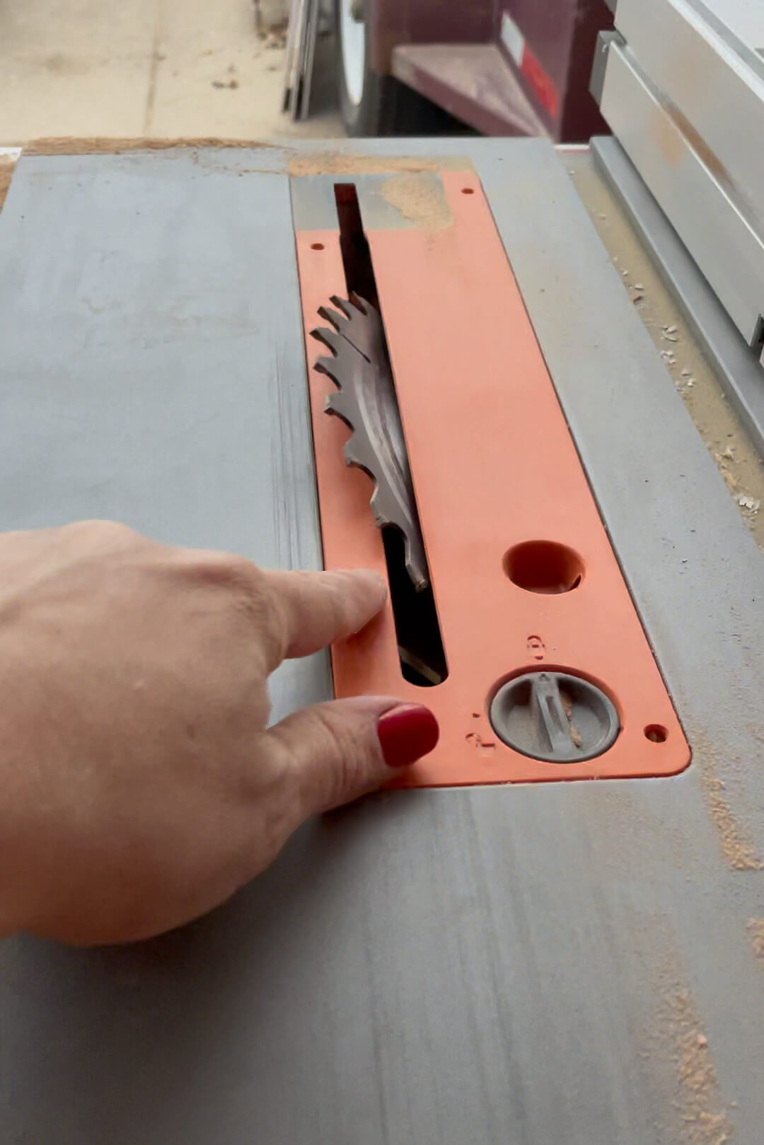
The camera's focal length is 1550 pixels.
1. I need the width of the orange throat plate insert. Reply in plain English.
The real-world width of the orange throat plate insert is close to 8.9 centimetres.
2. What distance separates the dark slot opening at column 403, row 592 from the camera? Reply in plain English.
In this image, the depth of the dark slot opening at column 403, row 592 is roughly 52.5 centimetres.
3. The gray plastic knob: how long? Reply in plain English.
The maximum extent of the gray plastic knob is roughly 3.8 centimetres.
